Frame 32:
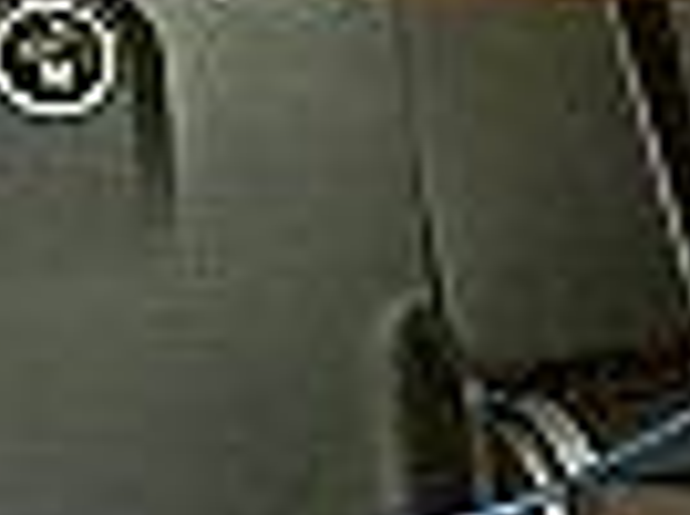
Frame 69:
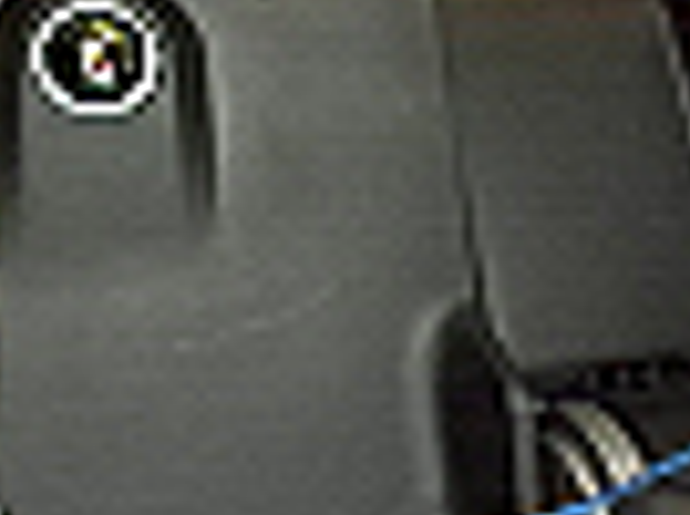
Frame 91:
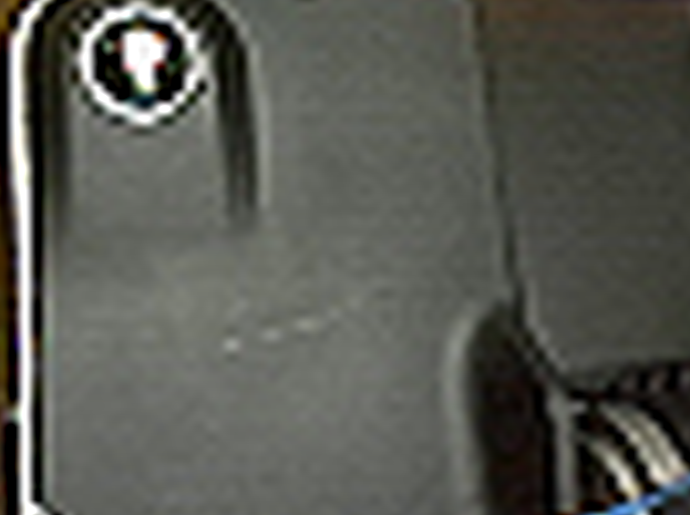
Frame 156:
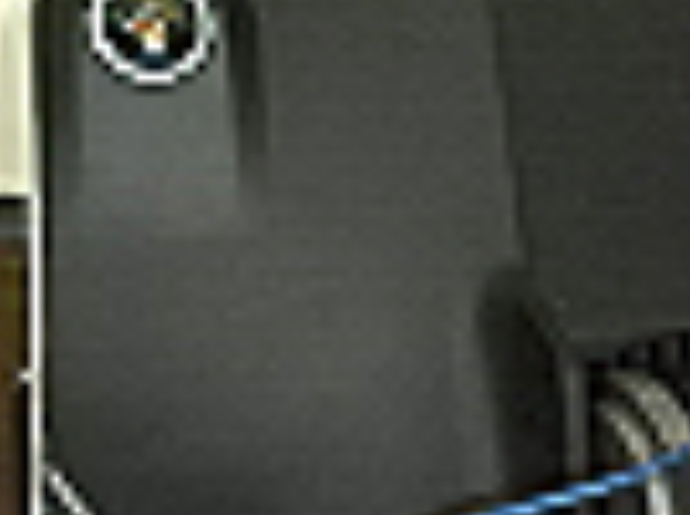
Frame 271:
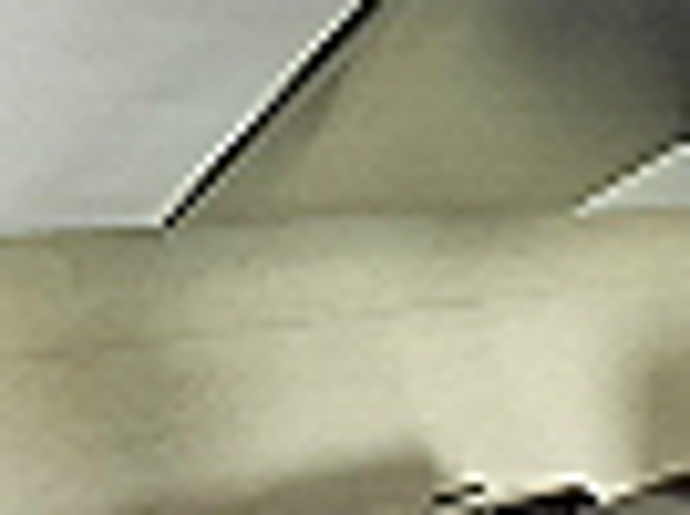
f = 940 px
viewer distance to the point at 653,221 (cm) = 160.4
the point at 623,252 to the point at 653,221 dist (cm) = 12.2
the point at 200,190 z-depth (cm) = 96.2
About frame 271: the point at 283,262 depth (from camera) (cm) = 119.1
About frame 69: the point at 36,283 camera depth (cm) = 43.6
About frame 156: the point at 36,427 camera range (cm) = 42.6
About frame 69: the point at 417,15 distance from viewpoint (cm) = 49.7
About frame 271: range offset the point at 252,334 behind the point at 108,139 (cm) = 30.8
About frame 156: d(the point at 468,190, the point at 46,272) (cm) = 19.4
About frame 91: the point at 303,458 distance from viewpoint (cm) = 44.3
